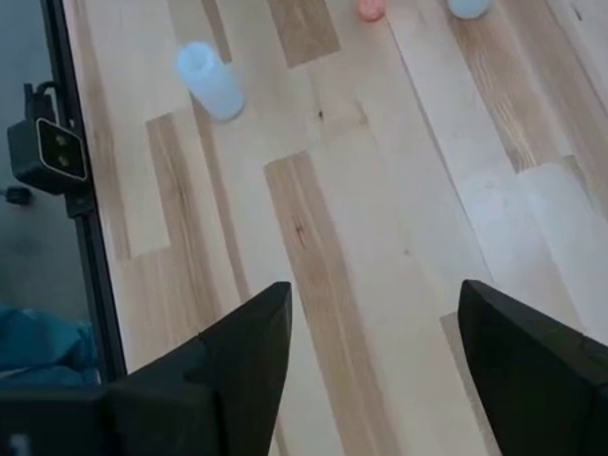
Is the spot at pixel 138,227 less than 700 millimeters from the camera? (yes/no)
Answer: yes
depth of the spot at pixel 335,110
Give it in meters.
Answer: 0.342 meters
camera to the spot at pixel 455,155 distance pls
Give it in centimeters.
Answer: 31.3 centimeters
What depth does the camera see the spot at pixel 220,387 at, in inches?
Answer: 2.4 inches
